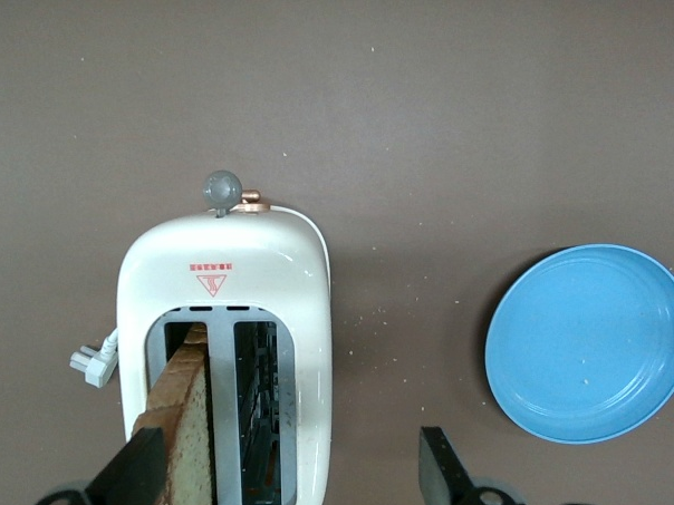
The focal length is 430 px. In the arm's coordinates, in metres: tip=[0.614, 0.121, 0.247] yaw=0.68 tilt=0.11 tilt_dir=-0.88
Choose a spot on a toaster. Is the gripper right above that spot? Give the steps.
Toaster: pixel (239, 268)
Spot straight below the gripper: (303, 346)
Gap right in the picture ≈ -0.034 m
Gap up in the picture ≈ 0.048 m
Picture right, in the arm's axes = (cos(yaw), sin(yaw)) = (cos(0.68), sin(0.68)) = (0.778, 0.629)
Picture up, in the arm's axes = (-sin(yaw), cos(yaw)) = (-0.629, 0.778)
Move = gap right * picture right + gap up * picture up = -0.034 * (0.778, 0.629) + 0.048 * (-0.629, 0.778) = (-0.057, 0.016) m
Target = tip + move = (0.614, 0.121) + (-0.057, 0.016) = (0.557, 0.137) m
Distance to move = sqrt((-0.057)^2 + 0.016^2) = 0.059 m
Lined up (within 0.02 m)? 0.059 >= 0.02, so no
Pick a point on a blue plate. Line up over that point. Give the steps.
Blue plate: pixel (580, 342)
Spot straight below the gripper: (303, 346)
Gap right in the picture ≈ 0.268 m
Gap up in the picture ≈ -0.063 m
Picture right, in the arm's axes = (cos(yaw), sin(yaw)) = (cos(0.68), sin(0.68)) = (0.778, 0.629)
Picture up, in the arm's axes = (-sin(yaw), cos(yaw)) = (-0.629, 0.778)
Move = gap right * picture right + gap up * picture up = 0.268 * (0.778, 0.629) + (-0.063) * (-0.629, 0.778) = (0.248, 0.120) m
Target = tip + move = (0.614, 0.121) + (0.248, 0.120) = (0.862, 0.241) m
Distance to move = sqrt(0.248^2 + 0.120^2) = 0.276 m
Lined up already (within 0.02 m)? 0.276 >= 0.02, so no
